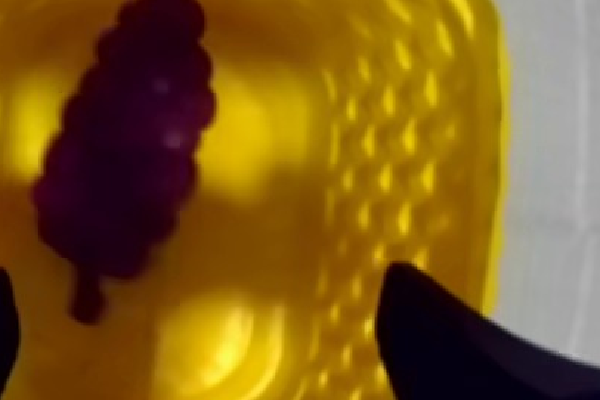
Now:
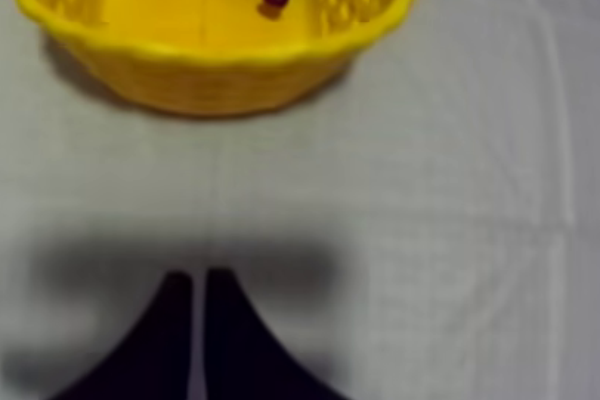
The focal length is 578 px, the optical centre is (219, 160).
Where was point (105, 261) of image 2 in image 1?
out of view
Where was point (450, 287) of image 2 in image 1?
out of view
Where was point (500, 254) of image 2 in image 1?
out of view
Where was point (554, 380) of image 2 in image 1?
out of view
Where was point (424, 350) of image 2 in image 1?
out of view
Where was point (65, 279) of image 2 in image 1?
out of view
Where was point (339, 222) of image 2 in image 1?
out of view
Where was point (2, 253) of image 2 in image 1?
out of view
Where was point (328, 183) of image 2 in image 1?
out of view
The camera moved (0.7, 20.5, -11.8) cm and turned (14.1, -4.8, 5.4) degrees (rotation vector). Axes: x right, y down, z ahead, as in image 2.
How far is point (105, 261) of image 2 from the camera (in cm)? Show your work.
Same point in image 1: out of view, so can't triangulate
Estimated depth ≈ 29.1 cm
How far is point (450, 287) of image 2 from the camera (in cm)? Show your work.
Same point in image 1: out of view, so can't triangulate
Estimated depth ≈ 29.9 cm
